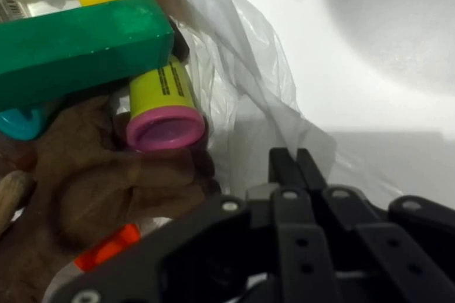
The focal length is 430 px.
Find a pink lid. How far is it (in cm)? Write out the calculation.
Pixel: (167, 128)
Opposite edges: (126, 131), (204, 124)
Size in pixels = √((204 − 126)² + (131 − 124)²) = 78 px
Actual size ≈ 4.9 cm
Depth = focal length × actual size ÷ size in pixels = 430 × 4.9 ÷ 78 = 27.0 cm
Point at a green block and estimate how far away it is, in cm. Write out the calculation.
Pixel: (50, 55)
Opposite edges: (58, 12), (76, 90)
Size in pixels = √((76 − 58)² + (90 − 12)²) = 80 px
Actual size ≈ 4.4 cm
Depth = focal length × actual size ÷ size in pixels = 430 × 4.4 ÷ 80 = 23.7 cm
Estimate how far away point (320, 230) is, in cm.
10.2
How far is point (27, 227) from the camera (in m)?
0.232
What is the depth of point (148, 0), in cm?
26.1
